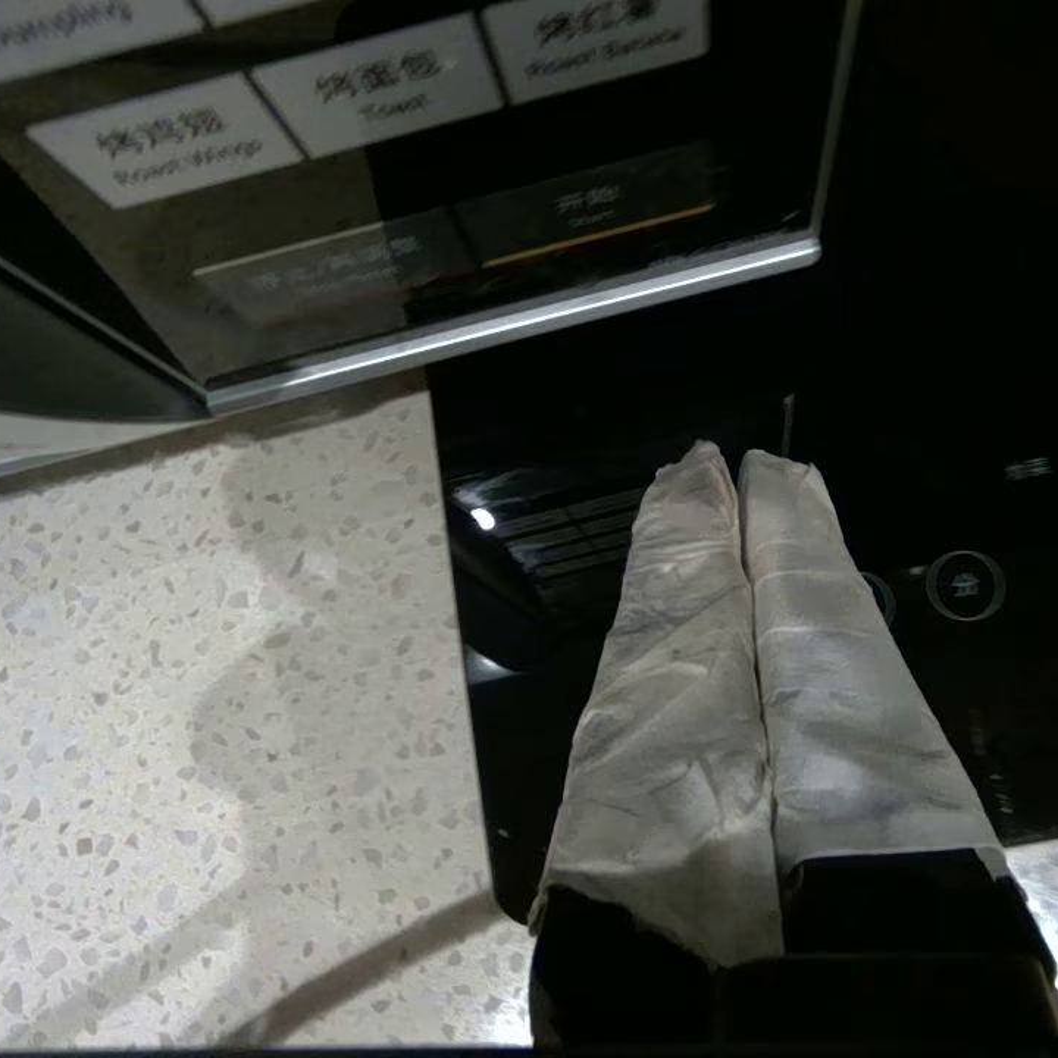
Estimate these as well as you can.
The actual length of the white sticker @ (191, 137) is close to 0.022m.
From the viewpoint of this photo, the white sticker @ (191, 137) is 0.097m away.
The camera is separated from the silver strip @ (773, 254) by 0.152m.
